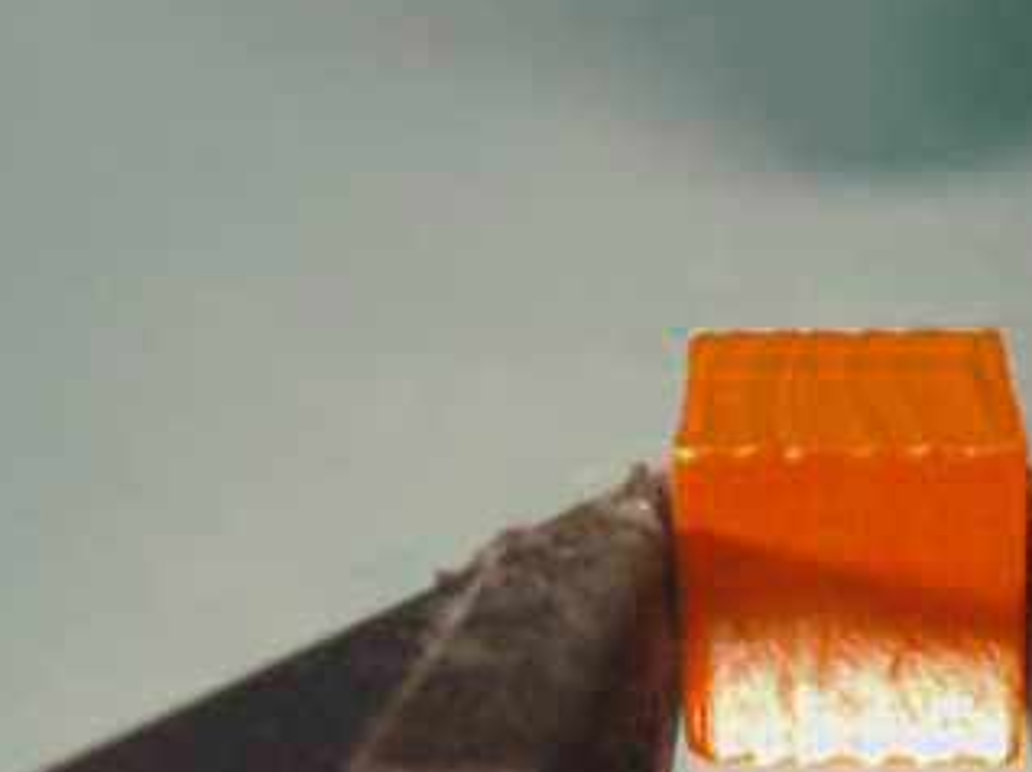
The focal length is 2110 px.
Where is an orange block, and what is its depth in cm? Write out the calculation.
Location: (851, 510)
Edges: (850, 332), (850, 763)
Size in the image = 763 − 332 = 431 px
Physical size ≈ 2.9 cm
Depth = focal length × physical size / size in the image = 2110 × 2.9 / 431 = 14.2 cm
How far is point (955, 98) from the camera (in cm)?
18.4
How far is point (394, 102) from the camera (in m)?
0.186
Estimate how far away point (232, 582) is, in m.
0.208
